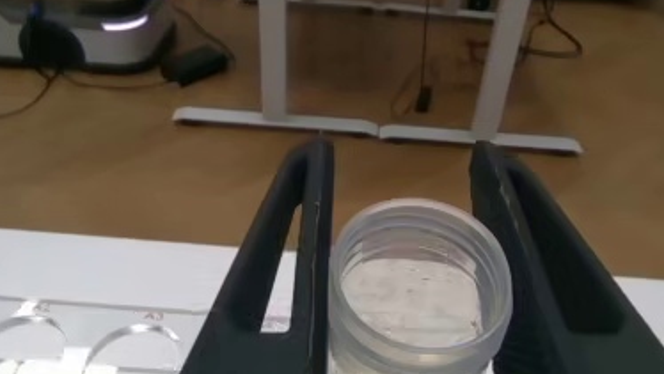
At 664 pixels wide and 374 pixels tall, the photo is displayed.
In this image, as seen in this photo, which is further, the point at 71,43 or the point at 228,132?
the point at 71,43

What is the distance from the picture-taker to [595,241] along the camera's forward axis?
4.448ft

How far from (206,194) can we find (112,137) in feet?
1.23

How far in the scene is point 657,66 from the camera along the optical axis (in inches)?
84.14

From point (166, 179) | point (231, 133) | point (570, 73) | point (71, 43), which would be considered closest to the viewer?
point (166, 179)

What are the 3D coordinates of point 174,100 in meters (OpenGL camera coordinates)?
(-0.476, 0.265, -1.780)

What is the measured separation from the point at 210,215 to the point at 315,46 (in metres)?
0.98

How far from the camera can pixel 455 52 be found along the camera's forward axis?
2148mm

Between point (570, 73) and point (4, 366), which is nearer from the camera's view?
point (4, 366)

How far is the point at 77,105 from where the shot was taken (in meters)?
1.73

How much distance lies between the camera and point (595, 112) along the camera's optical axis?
1.84 meters

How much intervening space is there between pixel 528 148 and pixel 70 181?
122.7 cm

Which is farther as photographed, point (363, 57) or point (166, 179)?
point (363, 57)

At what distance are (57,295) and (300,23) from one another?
2.11 m

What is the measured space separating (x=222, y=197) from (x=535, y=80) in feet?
3.93

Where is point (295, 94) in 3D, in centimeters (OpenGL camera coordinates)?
(-11.3, 29.4, -184.8)

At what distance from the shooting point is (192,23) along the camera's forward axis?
7.278ft

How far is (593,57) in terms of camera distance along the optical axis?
85.34 inches

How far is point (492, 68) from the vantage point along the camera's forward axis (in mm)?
1496

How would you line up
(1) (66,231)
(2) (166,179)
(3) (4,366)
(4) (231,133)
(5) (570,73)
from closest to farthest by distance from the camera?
(3) (4,366) < (1) (66,231) < (2) (166,179) < (4) (231,133) < (5) (570,73)

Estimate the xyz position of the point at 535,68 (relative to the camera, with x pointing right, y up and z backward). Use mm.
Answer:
(742, 433, -2063)

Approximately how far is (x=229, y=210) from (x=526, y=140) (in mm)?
863

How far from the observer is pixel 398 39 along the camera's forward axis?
220.7 centimetres
